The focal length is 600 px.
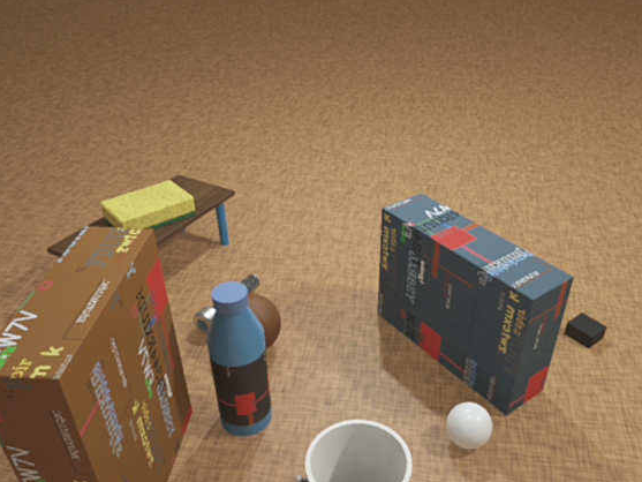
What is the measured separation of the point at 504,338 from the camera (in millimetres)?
554

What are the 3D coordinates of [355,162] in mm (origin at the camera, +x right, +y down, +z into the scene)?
(64, -143, 1102)

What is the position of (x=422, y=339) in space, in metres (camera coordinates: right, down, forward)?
(0.114, 0.111, 0.667)

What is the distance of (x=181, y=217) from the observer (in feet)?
2.544

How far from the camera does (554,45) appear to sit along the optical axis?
5.781 ft

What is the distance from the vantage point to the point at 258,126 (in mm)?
1253

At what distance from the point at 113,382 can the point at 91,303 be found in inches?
2.31

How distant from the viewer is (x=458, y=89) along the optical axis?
1.438m

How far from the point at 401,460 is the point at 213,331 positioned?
197 mm

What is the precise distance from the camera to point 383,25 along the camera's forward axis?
196.6cm

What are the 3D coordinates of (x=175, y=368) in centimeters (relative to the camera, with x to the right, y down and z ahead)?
(-13.3, 11.7, 55.2)

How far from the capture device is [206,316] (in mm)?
689

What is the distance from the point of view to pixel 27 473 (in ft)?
1.323

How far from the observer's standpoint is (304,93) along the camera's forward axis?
141.8cm
